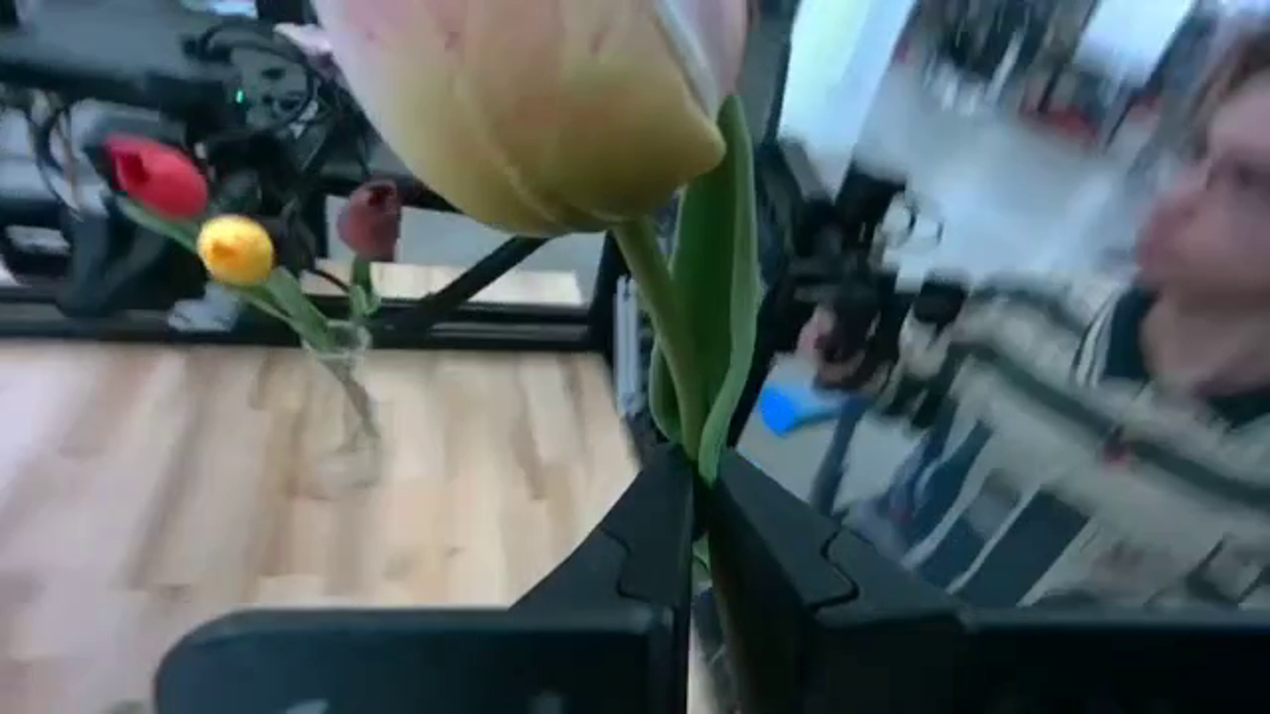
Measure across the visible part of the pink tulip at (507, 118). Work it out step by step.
Real size ~ 4.3 cm
Edge pixels: (370, 118), (715, 118)
Apparent size = 715 - 370 = 345 px
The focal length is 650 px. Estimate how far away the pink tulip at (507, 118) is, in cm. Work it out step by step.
Depth = focal length * real size / apparent size = 650 * 4.3 / 345 = 8.1 cm
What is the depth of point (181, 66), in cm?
47.3
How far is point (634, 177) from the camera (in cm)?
8.0
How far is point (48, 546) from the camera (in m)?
0.483
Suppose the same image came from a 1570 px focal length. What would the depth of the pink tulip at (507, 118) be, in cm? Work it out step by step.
Depth = focal length * real size / apparent size = 1570 * 4.3 / 345 = 19.6 cm
